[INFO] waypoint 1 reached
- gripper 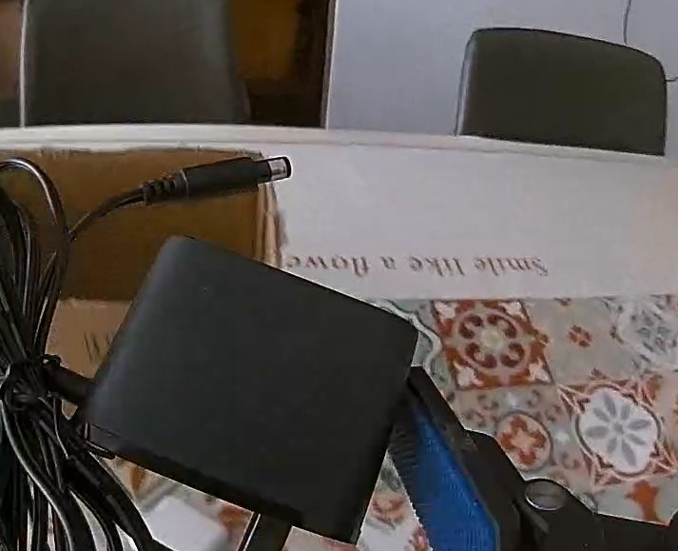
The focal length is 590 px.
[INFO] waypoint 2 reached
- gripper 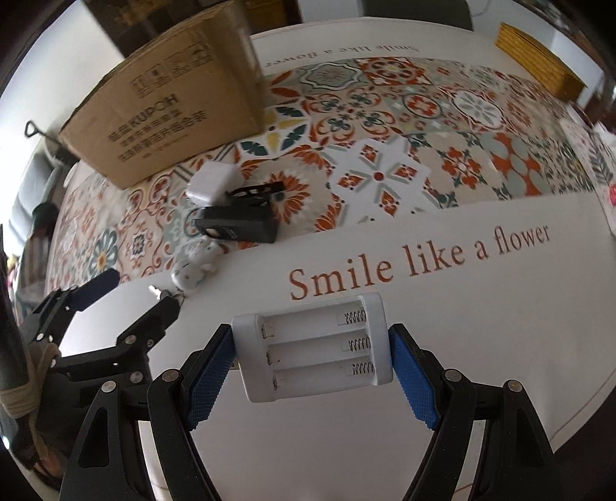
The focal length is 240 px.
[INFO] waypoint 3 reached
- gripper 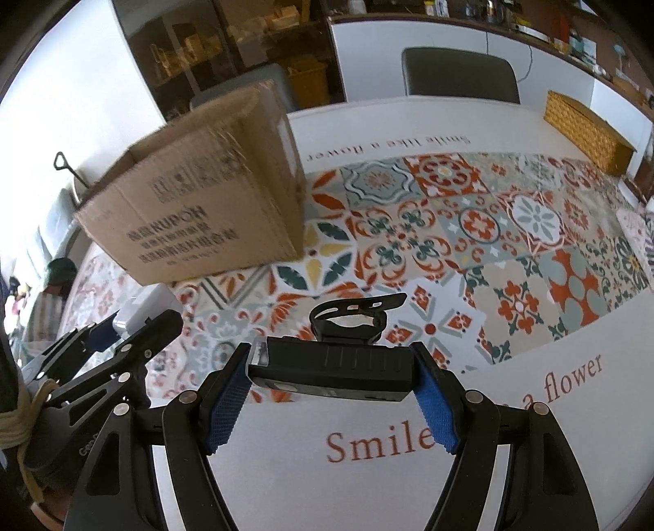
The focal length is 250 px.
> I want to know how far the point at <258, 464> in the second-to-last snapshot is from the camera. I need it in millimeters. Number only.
146
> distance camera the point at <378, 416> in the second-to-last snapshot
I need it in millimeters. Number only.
146
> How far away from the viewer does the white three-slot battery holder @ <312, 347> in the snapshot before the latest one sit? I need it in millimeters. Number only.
109
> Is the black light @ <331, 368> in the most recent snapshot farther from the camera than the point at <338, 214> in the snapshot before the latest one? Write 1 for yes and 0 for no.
0
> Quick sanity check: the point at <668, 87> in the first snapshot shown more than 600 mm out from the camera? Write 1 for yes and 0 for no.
1
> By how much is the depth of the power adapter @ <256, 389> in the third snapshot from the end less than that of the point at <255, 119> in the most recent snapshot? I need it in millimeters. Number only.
44
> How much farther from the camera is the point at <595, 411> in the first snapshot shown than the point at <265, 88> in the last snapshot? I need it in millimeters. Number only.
276
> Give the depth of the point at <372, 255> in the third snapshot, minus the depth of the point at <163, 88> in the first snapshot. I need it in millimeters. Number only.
-691
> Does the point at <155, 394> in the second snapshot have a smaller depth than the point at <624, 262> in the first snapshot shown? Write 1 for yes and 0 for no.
1
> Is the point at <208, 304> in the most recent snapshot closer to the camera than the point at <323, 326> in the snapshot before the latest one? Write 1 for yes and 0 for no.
0
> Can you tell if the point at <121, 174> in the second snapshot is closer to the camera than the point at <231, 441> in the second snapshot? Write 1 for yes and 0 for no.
0
